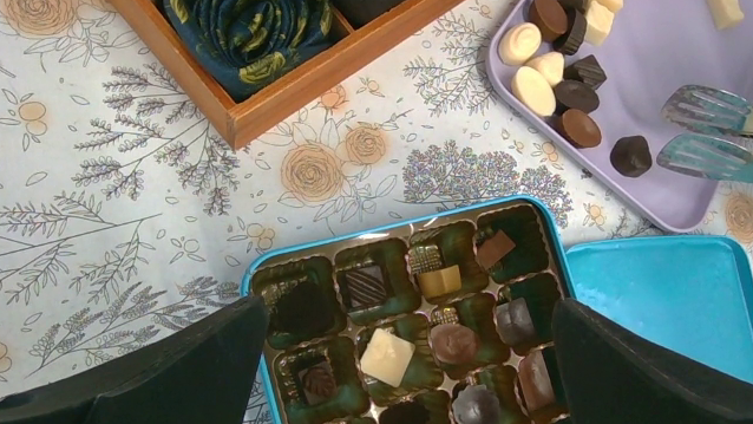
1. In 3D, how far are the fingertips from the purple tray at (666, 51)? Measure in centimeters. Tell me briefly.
approx 40.5 centimetres
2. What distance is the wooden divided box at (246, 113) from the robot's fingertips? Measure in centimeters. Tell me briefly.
17.1 centimetres, roughly.
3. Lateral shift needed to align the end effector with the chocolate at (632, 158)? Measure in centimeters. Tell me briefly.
16.6 centimetres to the right, more or less.
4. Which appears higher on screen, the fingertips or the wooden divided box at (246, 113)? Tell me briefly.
The wooden divided box at (246, 113) is higher in the picture.
